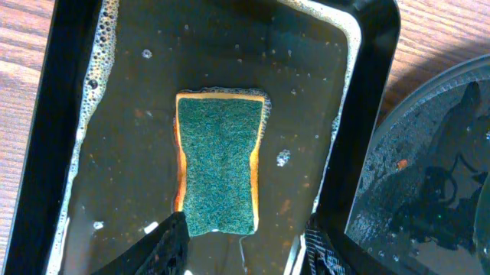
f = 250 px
- In the end effector's frame, what displacement reaches the sponge at 222,115? I need it in cm. Roughly is fine. Answer in JSON. Count right and up and forward as positive.
- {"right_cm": -1, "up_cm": 2, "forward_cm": 7}
